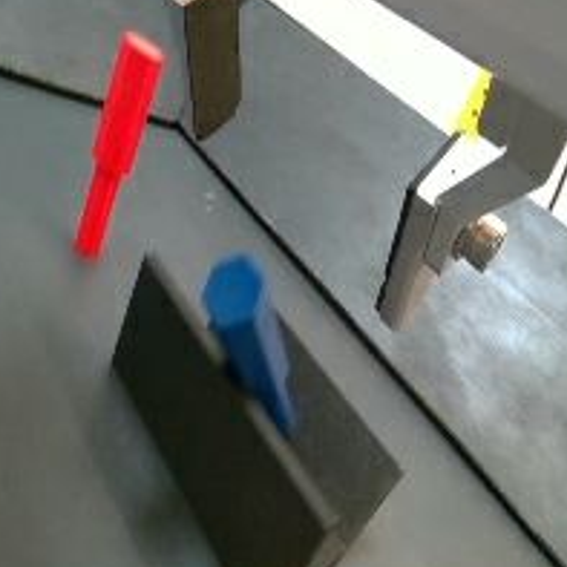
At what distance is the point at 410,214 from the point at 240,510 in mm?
112

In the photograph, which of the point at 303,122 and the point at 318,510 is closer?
the point at 318,510

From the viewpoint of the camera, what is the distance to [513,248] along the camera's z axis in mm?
414

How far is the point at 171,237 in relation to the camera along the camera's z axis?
1.139ft

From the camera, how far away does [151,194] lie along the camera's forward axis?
1.251ft

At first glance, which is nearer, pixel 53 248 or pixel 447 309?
pixel 53 248

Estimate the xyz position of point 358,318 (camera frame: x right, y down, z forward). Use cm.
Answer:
(6.6, 2.3, 40.4)

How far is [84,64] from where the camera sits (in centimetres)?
43.6

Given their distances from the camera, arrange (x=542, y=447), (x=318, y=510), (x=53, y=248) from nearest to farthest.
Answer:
(x=318, y=510)
(x=53, y=248)
(x=542, y=447)

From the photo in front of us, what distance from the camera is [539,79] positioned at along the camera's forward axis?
2.56 inches

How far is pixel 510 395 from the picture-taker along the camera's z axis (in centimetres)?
36.0

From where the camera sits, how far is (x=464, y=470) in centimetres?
34.2

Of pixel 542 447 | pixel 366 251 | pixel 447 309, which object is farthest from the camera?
pixel 366 251

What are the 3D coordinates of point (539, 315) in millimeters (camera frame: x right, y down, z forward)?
(216, 20, 385)

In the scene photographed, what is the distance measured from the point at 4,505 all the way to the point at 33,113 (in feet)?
0.96

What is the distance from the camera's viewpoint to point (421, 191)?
10.3 cm

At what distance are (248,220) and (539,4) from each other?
0.41m

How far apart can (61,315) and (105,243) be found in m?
0.07

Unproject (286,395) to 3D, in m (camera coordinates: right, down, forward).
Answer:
(0.001, 0.041, 0.217)

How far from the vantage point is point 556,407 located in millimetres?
353

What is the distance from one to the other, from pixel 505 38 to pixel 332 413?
0.19 metres

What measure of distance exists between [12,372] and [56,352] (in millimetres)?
23

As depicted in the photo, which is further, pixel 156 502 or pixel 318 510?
pixel 156 502
